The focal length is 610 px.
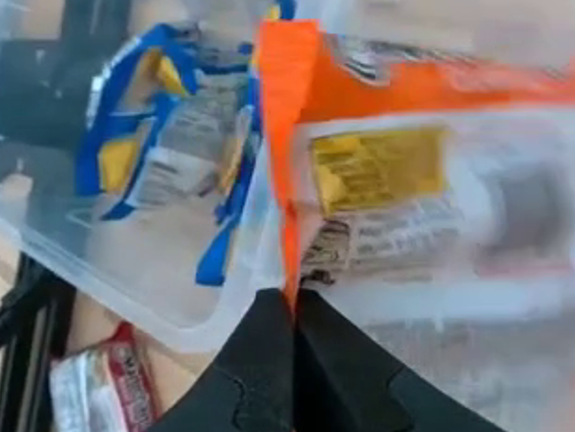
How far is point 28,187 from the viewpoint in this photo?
1.268 ft

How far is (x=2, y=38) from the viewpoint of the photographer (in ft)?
1.239

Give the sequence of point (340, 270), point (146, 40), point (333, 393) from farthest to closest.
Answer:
point (146, 40) → point (340, 270) → point (333, 393)

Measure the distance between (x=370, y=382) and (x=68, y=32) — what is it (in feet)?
1.288

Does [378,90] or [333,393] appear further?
[378,90]

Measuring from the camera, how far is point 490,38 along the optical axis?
1.120 ft

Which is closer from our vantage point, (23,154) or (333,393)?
(333,393)

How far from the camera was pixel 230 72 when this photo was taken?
0.339 m

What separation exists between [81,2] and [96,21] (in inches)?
0.64

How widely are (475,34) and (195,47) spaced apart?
0.518 ft

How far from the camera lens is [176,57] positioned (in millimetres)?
333

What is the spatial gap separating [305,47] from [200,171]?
25.4cm

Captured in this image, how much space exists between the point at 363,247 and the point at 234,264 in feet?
0.458

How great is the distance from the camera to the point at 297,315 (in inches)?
3.72

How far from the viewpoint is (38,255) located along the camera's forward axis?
328 mm

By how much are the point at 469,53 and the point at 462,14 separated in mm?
24

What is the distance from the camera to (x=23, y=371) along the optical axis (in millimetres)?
570

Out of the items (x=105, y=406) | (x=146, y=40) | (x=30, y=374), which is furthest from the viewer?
(x=30, y=374)

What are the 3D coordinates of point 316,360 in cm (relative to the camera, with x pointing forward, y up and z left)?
(8.0, -1.9, -0.4)

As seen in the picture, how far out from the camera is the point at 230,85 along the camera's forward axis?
0.336 metres

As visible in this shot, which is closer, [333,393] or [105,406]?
[333,393]

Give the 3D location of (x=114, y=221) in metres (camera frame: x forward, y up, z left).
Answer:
(0.364, -0.003, 0.106)

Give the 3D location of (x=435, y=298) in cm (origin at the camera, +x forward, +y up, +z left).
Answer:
(12.9, -1.7, -3.1)
